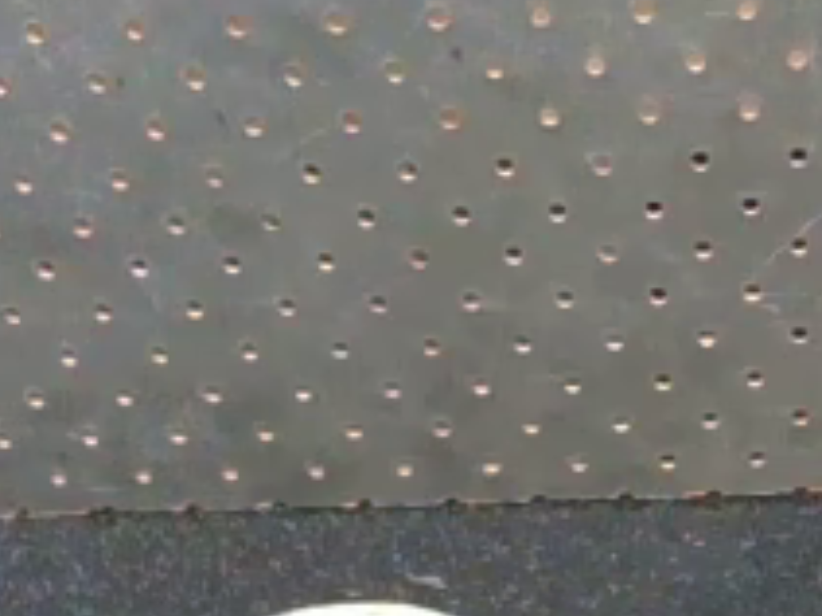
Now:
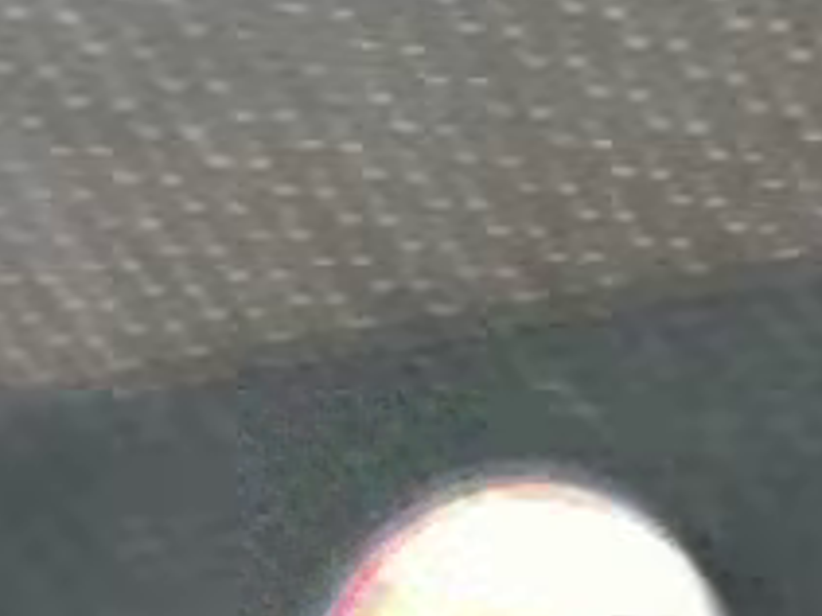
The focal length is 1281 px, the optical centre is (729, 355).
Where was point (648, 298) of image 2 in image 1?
[538, 503]
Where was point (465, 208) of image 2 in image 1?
[379, 376]
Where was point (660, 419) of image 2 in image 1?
[526, 605]
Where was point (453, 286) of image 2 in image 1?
[349, 459]
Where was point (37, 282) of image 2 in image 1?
out of view
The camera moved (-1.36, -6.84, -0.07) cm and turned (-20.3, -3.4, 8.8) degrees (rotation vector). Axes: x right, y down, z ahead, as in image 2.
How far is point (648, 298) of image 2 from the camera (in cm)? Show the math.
Match in image 1: (538, 503)
Lens distortion: small
Corrected for the turn = (538, 503) rotated by (20.3, 3.4, -8.8) degrees = (602, 67)
Parallax in y = 67 − 298 = -231 px
Pixels from centre = 67 − 355 = -288 px
Depth = (focal length × move down − pixels from centre × move ahead) ÷ parallax = (1281 × (-6.84) − (-288) × (-0.07)) ÷ (-231) = (-8762.04 − 20.16) ÷ (-231) = -8782.2 ÷ (-231) = 38.0 cm
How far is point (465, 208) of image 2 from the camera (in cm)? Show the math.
Match in image 1: (379, 376)
Lens distortion: small
Corrected for the turn = (379, 376) rotated by (20.3, 3.4, -8.8) degrees = (416, -39)
Parallax in y = -39 − 208 = -247 px
Pixels from centre = -39 − 355 = -394 px
Depth = (focal length × move down − pixels from centre × move ahead) ÷ parallax = (1281 × (-6.84) − (-394) × (-0.07)) ÷ (-247) = (-8762.04 − 27.58) ÷ (-247) = -8789.62 ÷ (-247) = 35.6 cm
